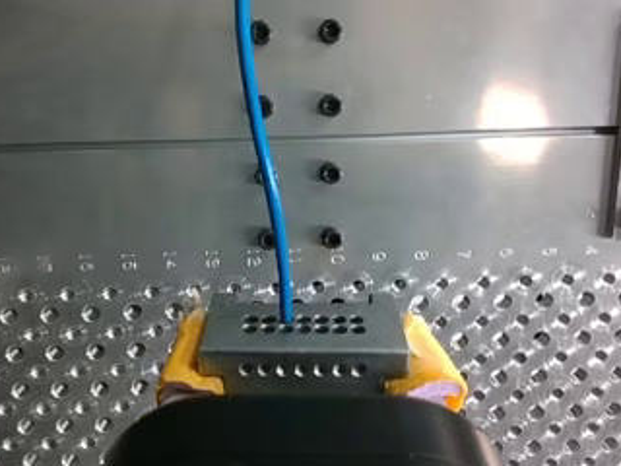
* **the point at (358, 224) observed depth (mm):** 276
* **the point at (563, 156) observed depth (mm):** 272
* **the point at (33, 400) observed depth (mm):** 292
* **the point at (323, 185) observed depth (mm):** 272
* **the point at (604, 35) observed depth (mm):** 260
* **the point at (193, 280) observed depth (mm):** 280
